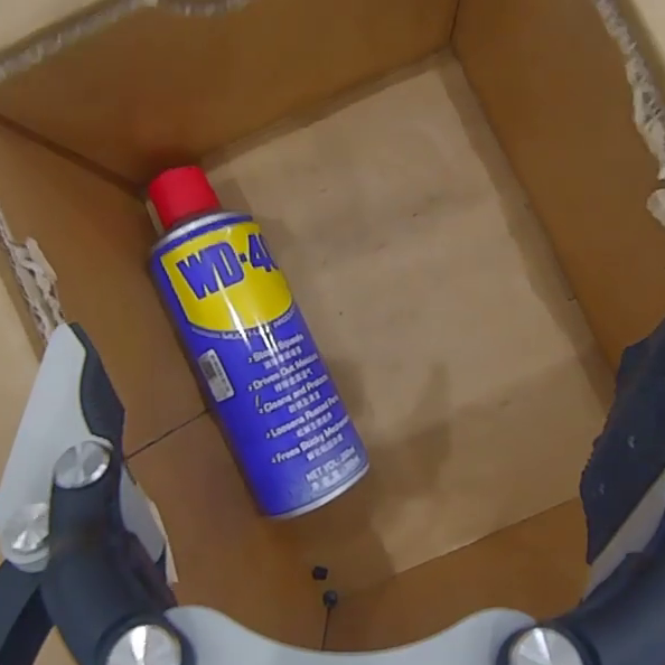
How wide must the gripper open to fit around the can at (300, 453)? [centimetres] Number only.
5.9
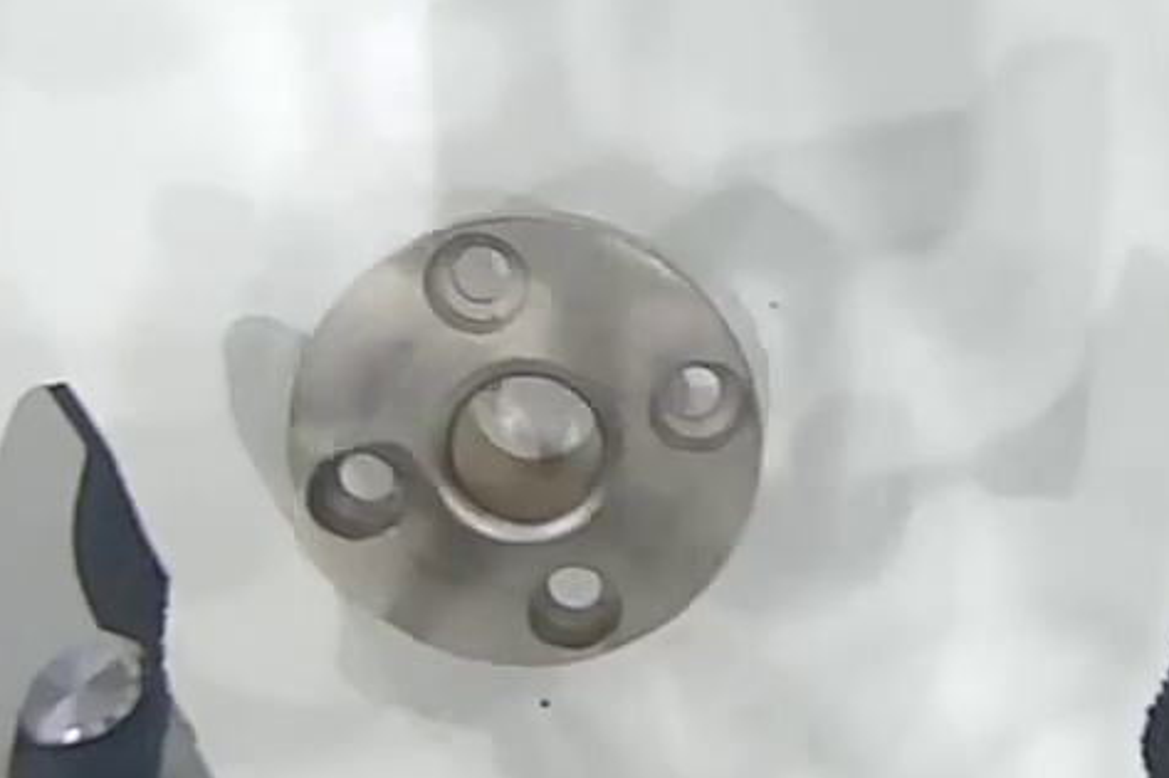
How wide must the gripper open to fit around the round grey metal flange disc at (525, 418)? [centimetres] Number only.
5.4
